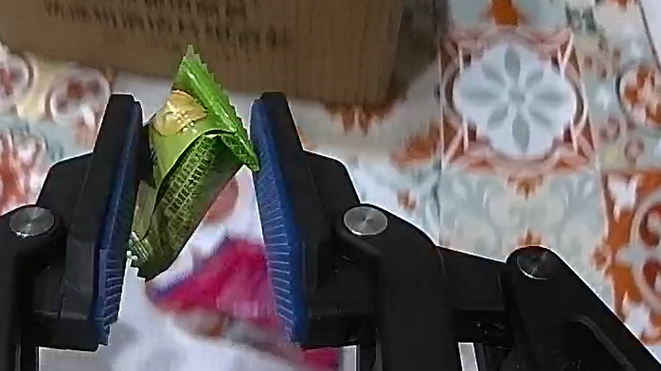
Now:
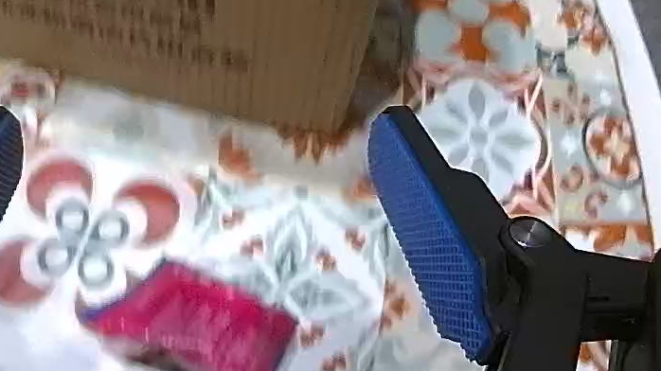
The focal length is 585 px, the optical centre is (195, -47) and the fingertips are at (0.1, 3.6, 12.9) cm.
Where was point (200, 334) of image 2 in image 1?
[269, 304]
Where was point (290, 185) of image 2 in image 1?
[341, 155]
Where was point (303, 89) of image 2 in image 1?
[346, 62]
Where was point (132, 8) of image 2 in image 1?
out of view
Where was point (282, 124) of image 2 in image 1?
[329, 99]
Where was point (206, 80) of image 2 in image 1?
[254, 62]
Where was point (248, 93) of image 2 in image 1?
[294, 71]
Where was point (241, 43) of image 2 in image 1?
[285, 22]
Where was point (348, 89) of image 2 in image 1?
[388, 59]
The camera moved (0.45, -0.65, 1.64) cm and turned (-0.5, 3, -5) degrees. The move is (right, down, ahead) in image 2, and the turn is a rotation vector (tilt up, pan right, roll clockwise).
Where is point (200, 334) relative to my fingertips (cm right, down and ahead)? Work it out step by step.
Match in image 1: (269, 304)
Lens distortion: too large to triangulate
Depth: about 18.2 cm
Right of the camera: about 0.2 cm
Down from the camera: about 14.0 cm
From the fingertips = (right, down, depth) - fingertips = (0.2, 14.0, 18.2) - (0.1, 3.6, 12.9) = (0.1, 10.4, 5.3) cm
Would closing now pinch that exact spot? no
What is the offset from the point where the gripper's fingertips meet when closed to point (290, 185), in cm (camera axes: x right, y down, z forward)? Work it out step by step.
Match in image 1: (341, 155)
Lens distortion: significant, but it mostly cancels in the depth
Corrected for the turn = (341, 155) rotated by (0.5, -3, 5) degrees = (291, 158)
Disparity in y = 158 - 185 = -27 px
Pixels from centre = 158 - (-47) = 205 px
Depth = (focal length * move down - pixels from centre * move ahead) / disparity = (585 * (-0.65) - 205 * 1.64) / (-27) = (-380.25 - 336.2) / (-27) = -716.45 / (-27) = 26.5 cm
Right of the camera: about 4.6 cm
Down from the camera: about 11.2 cm
From the fingertips = (right, down, depth) - fingertips = (4.6, 11.2, 26.5) - (0.1, 3.6, 12.9) = (4.5, 7.6, 13.6) cm
Would closing now pinch that exact spot? no
